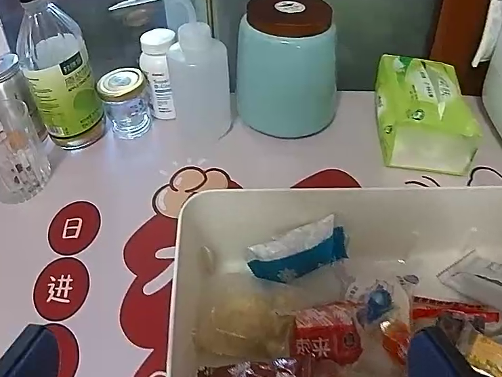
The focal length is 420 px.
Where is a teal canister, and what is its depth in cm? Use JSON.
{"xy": [286, 64], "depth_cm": 37.6}
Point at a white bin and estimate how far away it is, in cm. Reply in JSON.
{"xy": [367, 196], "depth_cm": 28.9}
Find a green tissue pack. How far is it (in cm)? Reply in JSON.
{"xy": [425, 111], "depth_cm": 37.0}
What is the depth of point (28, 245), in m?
0.377
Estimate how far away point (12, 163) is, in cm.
39.7
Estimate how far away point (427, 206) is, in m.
0.295
